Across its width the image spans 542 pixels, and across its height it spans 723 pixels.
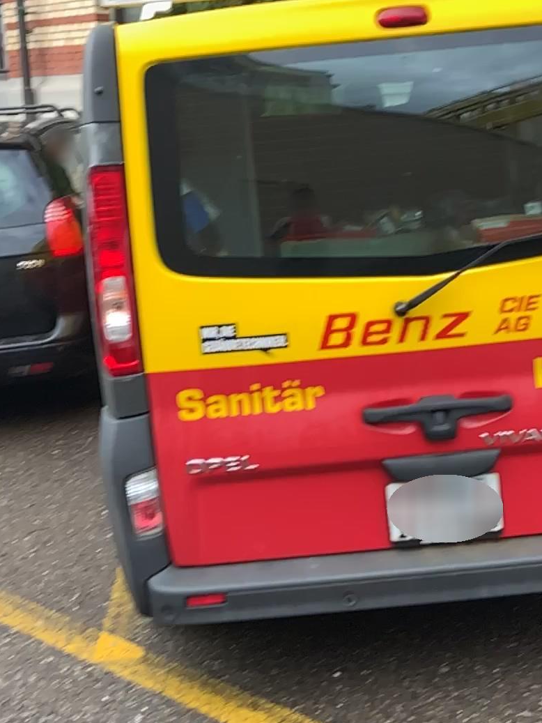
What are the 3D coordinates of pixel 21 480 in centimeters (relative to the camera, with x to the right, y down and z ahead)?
(-108, 51, 494)

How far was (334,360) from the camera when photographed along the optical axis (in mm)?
2924

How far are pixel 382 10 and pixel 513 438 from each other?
1174 millimetres

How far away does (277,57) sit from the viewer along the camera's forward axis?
2.86 meters

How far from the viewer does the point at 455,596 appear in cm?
324

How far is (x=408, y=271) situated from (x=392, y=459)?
50cm

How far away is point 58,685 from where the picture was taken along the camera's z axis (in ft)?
10.8

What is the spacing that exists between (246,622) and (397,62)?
5.77 feet

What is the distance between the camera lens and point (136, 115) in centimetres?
285

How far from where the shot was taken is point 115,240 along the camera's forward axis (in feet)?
9.62

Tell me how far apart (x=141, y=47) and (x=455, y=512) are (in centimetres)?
147

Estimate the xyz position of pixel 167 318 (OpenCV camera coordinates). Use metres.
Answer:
(-0.27, -0.11, 2.92)

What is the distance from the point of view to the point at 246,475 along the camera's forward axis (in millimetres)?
2999

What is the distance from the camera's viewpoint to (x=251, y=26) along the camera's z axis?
282 cm

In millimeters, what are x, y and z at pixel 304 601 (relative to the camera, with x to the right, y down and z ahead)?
(90, 649, 3124)

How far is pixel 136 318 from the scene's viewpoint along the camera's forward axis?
2920mm
